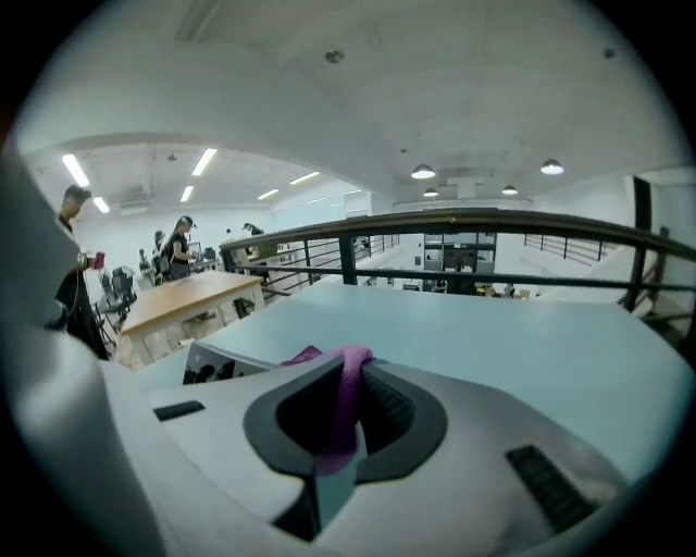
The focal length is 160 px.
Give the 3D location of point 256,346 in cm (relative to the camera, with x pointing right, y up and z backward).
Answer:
(-20.4, -15.8, -31.7)

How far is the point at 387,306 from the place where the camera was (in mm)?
458

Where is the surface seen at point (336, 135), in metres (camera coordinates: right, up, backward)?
(-0.227, 2.538, -2.466)

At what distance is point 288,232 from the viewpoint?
0.885 m

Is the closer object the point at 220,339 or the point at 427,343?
the point at 427,343

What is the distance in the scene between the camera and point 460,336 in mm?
279

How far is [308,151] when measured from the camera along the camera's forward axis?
7.218ft

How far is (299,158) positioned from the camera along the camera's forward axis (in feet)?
6.985

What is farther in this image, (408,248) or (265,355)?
(408,248)

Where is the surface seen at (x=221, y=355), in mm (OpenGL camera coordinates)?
(-131, -83, -133)

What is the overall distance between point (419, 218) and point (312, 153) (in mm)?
2617

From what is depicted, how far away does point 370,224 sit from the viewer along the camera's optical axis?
24.83 inches

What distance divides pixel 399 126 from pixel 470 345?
391.1 centimetres

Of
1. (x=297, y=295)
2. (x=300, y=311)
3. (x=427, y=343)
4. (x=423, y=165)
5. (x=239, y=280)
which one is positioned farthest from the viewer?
(x=423, y=165)

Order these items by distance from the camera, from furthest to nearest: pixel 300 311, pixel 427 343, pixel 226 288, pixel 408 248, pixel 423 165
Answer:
1. pixel 408 248
2. pixel 423 165
3. pixel 226 288
4. pixel 300 311
5. pixel 427 343

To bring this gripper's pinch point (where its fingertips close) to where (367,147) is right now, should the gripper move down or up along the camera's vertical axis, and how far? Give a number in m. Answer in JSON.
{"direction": "up", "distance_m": 2.966}

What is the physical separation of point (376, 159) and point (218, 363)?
15.476 ft

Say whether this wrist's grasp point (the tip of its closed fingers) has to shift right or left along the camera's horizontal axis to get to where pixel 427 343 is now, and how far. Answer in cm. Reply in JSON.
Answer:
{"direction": "right", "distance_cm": 15.7}

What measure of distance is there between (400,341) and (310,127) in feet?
9.944

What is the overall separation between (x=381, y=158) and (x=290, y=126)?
2656mm

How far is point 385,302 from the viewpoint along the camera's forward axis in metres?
0.480

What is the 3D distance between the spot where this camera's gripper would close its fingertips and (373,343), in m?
0.222

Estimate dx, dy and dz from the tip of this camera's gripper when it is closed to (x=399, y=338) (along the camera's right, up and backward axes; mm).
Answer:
(108, -76, -202)

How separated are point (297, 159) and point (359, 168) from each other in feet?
5.858

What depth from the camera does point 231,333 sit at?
1.199 feet

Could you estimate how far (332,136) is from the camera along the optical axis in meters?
2.403

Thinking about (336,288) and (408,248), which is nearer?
(336,288)
